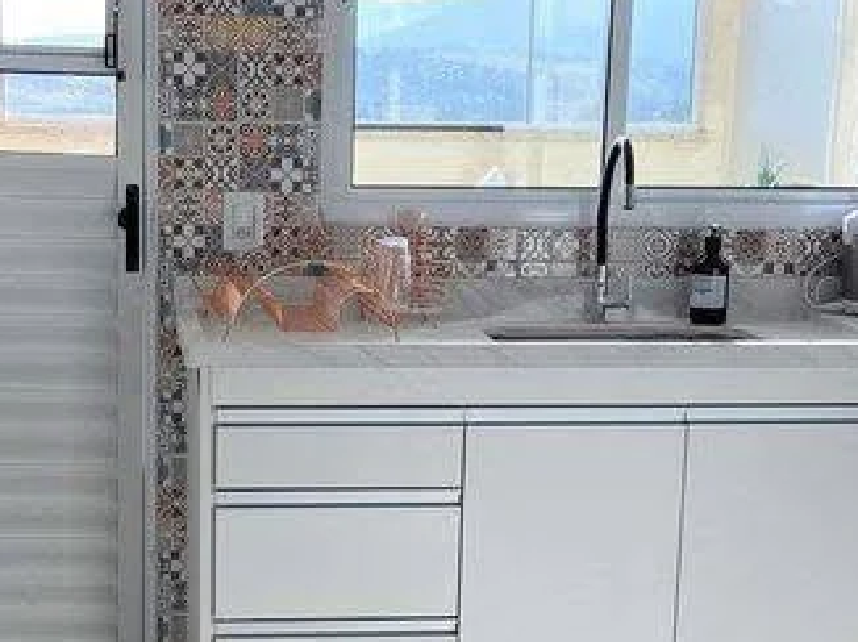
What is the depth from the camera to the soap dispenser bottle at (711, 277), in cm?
404.7
